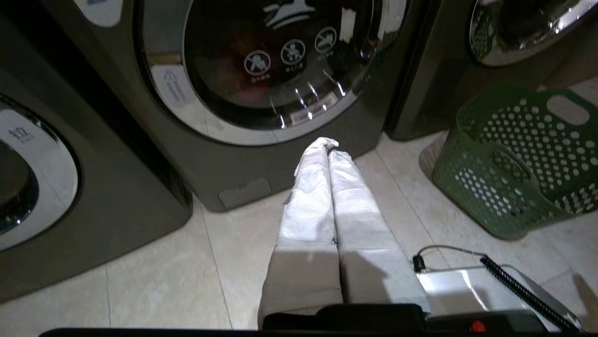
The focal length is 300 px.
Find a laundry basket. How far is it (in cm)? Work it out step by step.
Location: (520, 148)
Opposite edges: (515, 86), (515, 239)
Size in the image = 239 − 86 = 153 px
Real size ≈ 44.9 cm
Distance = focal length × real size ÷ size in the image = 300 × 44.9 ÷ 153 = 88.0 cm
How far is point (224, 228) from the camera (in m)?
1.034
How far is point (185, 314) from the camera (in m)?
0.912
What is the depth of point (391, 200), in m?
1.045
